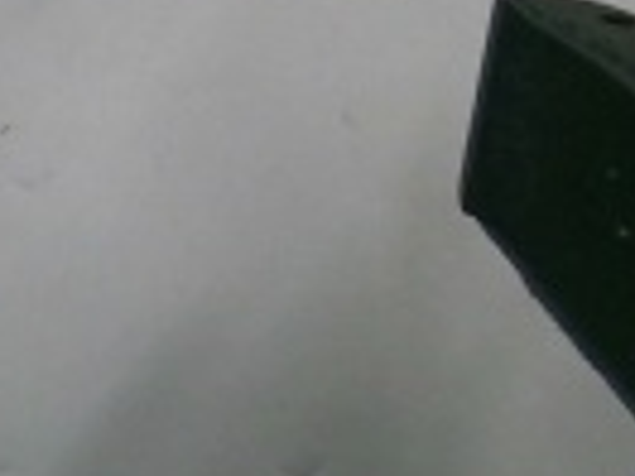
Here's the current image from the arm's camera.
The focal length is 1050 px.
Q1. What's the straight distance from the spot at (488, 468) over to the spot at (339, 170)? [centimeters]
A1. approx. 4.1 centimeters

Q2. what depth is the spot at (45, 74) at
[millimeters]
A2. approx. 154 millimeters

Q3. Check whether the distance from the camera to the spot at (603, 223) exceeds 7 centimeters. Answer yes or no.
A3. yes

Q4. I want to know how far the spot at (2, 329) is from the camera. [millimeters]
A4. approx. 135 millimeters

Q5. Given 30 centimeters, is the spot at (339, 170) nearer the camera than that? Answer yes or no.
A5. yes

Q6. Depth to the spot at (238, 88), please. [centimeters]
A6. approx. 15.0 centimeters

